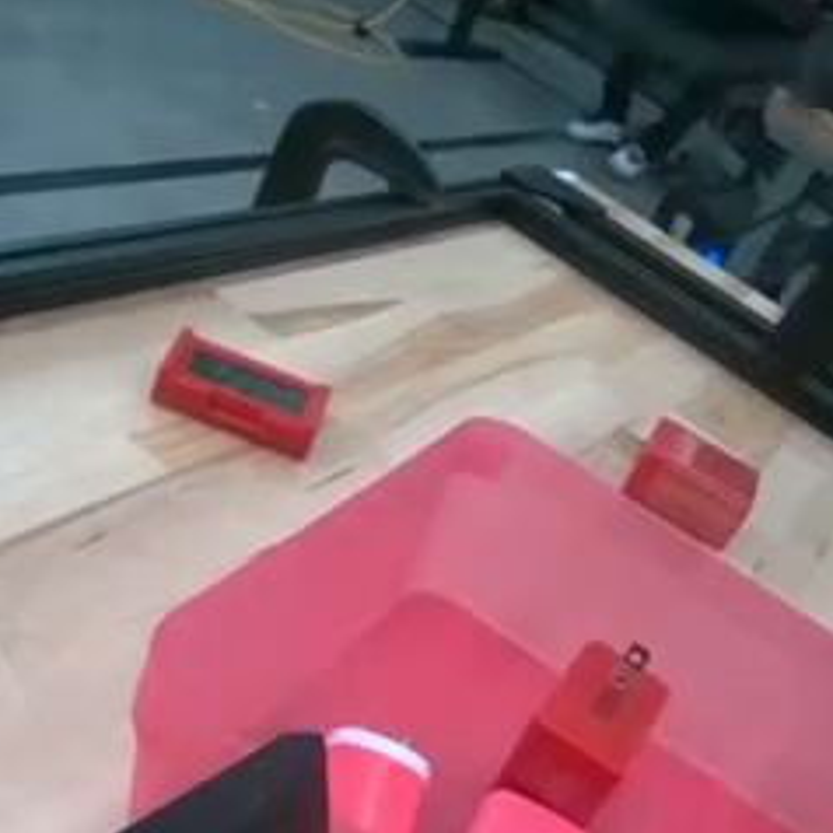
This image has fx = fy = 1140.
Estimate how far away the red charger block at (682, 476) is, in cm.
51.7
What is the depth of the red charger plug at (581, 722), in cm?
29.1
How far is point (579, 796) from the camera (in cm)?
30.0
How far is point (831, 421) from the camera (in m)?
0.706
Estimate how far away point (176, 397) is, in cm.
41.7
